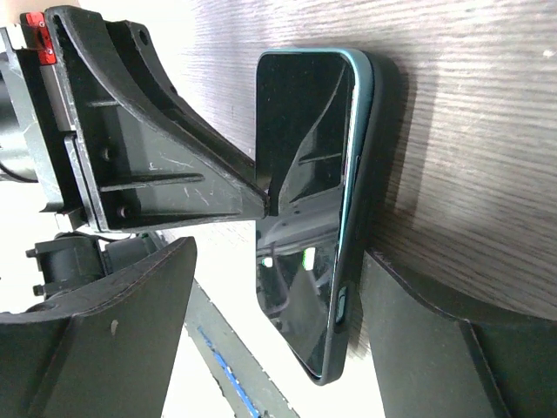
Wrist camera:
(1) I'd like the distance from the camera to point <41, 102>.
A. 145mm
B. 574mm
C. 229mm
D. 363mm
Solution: A
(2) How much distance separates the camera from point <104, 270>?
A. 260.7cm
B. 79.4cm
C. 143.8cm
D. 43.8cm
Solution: D
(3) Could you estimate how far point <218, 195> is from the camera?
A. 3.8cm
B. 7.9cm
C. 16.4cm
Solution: C
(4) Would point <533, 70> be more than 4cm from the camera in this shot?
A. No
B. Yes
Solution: B
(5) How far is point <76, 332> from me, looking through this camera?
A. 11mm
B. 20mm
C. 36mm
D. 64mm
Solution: D
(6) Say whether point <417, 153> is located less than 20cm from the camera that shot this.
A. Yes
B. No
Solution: A
